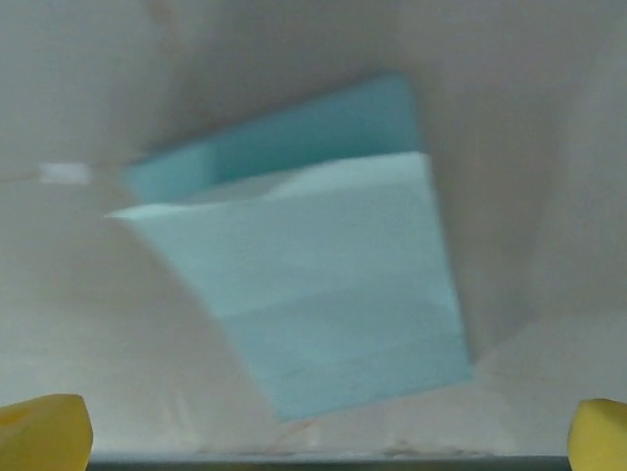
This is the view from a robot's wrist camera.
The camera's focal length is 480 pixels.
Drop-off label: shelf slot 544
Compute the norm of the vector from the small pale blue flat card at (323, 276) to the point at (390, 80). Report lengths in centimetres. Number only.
4.0
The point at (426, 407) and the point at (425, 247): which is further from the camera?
point at (426, 407)
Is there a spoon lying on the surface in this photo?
No, there is no spoon on the surface.
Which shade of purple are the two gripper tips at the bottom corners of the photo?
They're yellow, not purple.
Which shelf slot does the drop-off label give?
The label gives shelf slot 544.
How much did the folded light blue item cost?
Can't tell from the photo.
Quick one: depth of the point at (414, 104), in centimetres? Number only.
8.3
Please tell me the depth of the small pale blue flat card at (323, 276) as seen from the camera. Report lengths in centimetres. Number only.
9.8
